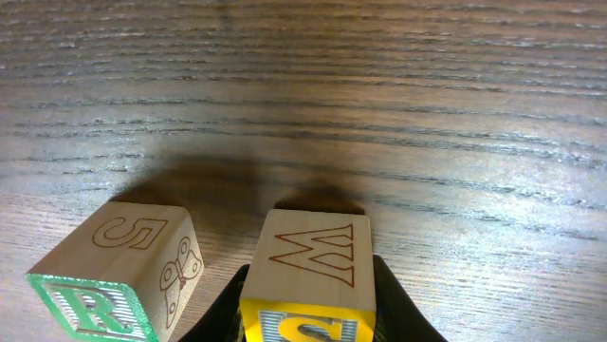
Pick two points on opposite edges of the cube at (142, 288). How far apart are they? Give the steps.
Real size ≈ 4.1 cm
Edges: (84, 222), (175, 326)
Size in the image = √((175 − 84)² + (326 − 222)²) = 138 px
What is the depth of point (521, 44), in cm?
6.3
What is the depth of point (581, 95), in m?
0.066
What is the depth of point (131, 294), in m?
0.075
